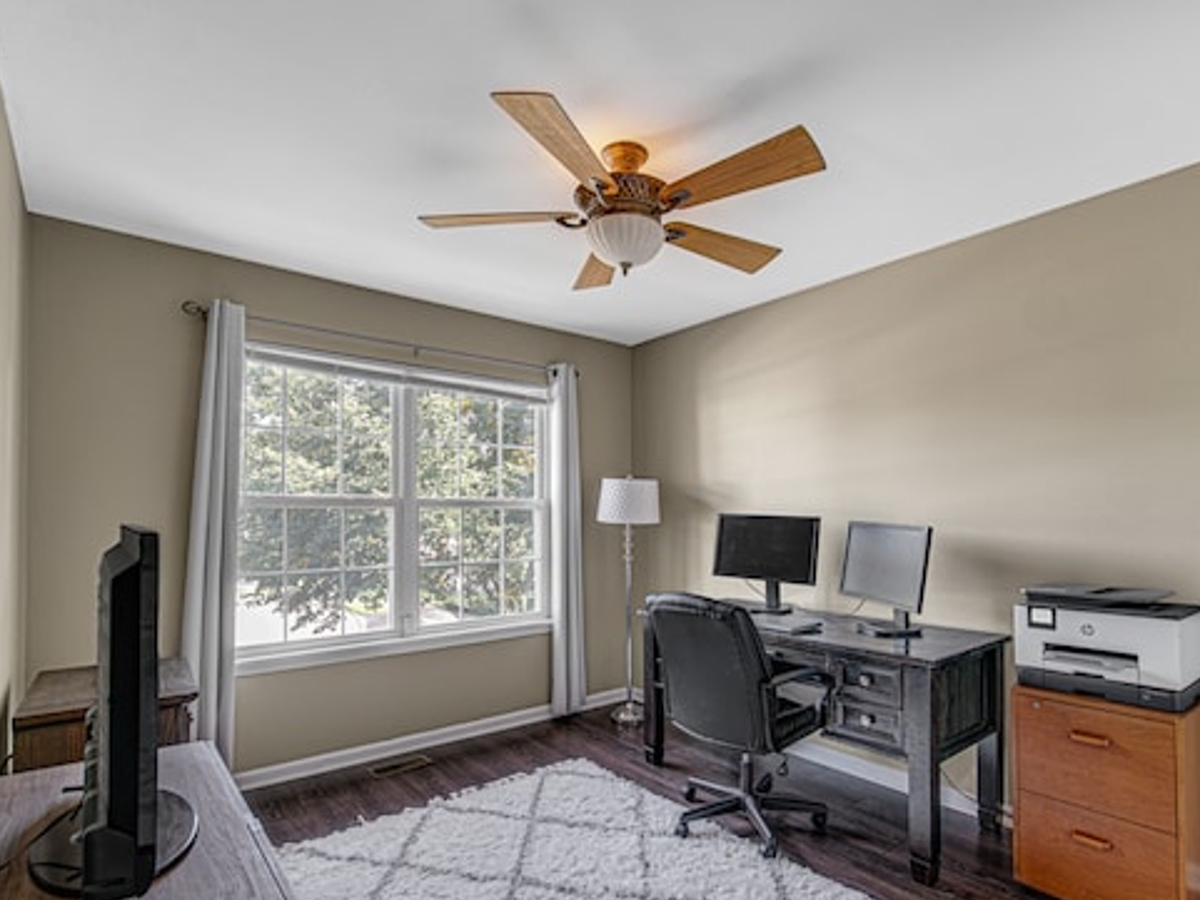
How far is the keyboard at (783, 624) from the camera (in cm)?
303.5
